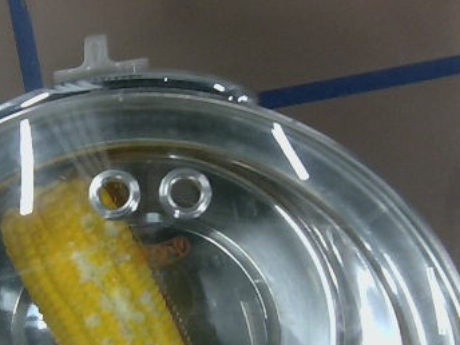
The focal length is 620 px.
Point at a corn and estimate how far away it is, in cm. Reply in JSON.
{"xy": [80, 264], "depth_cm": 25.2}
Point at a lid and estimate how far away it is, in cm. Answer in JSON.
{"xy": [131, 226], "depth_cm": 26.7}
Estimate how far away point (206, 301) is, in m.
0.30
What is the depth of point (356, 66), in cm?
33.0
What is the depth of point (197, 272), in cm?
29.4
